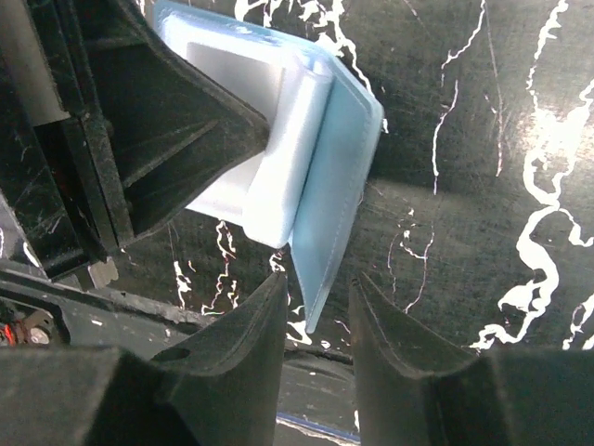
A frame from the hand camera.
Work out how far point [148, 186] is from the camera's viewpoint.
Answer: ~147 mm
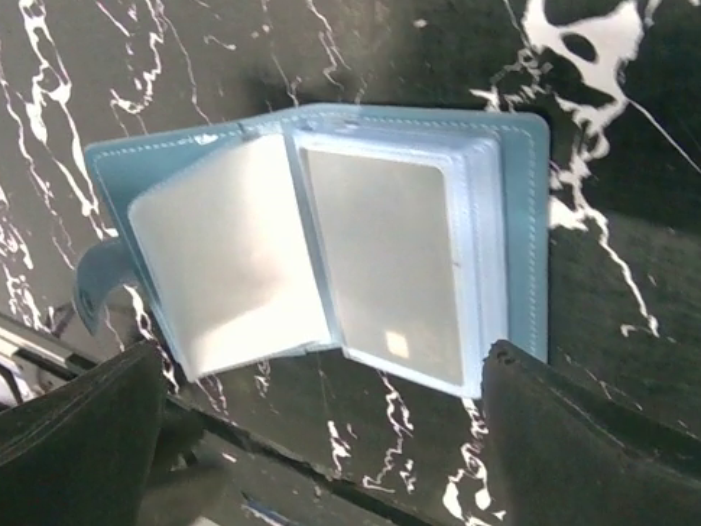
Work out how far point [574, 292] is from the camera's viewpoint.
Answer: ~197 mm
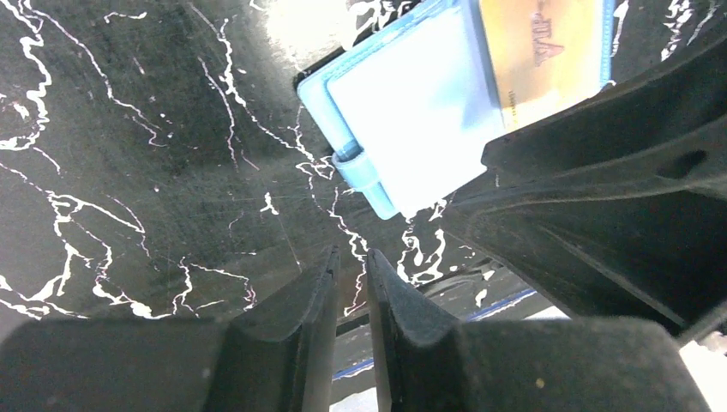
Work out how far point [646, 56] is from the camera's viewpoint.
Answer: ~223 mm
